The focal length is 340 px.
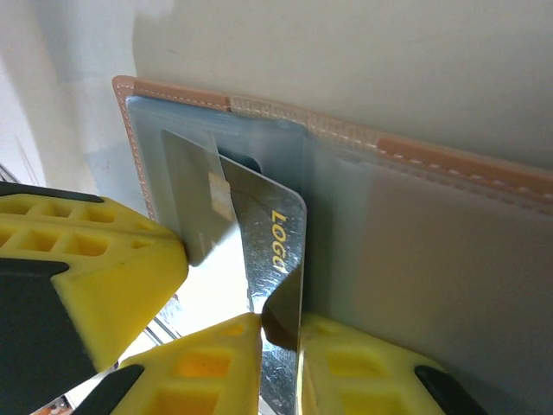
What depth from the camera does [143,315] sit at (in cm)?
10.2

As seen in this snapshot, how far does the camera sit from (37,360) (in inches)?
3.46

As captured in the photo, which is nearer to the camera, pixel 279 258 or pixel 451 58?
pixel 451 58

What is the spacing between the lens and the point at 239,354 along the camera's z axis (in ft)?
0.22

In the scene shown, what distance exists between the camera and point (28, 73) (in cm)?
20.6

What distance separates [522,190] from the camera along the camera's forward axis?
1.91 inches

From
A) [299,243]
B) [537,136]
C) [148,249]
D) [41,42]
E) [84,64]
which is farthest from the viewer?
[41,42]

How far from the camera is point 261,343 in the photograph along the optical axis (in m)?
0.09

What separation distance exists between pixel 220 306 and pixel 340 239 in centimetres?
5.9

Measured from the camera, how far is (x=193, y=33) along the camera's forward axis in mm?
87

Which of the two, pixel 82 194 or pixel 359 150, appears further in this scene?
pixel 82 194

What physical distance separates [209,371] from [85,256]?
48 mm

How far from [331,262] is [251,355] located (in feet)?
0.09

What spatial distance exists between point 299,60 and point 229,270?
6.0 cm

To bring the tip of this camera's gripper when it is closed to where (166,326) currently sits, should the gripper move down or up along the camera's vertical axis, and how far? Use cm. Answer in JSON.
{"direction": "down", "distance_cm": 4.4}

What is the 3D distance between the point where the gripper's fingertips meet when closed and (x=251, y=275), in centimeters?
1.8

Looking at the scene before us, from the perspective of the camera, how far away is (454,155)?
0.05 metres

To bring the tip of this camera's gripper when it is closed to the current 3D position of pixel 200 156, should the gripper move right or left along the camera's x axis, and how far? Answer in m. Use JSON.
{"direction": "left", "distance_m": 0.020}

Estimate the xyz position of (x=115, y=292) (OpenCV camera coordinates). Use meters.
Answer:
(-0.044, 0.023, 0.093)

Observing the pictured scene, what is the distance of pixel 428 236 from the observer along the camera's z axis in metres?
0.06

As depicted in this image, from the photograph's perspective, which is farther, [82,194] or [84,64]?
[84,64]

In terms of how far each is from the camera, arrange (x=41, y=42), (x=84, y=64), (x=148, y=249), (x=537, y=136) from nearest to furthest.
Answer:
(x=537, y=136) → (x=148, y=249) → (x=84, y=64) → (x=41, y=42)

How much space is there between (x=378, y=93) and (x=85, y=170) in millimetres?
198

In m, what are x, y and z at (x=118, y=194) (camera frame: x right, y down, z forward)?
(-0.084, -0.007, 0.181)

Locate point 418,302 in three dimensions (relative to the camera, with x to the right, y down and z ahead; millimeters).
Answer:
(29, 19, 67)

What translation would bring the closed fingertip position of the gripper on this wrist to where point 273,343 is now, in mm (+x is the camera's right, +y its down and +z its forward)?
(-2, 5, 1)
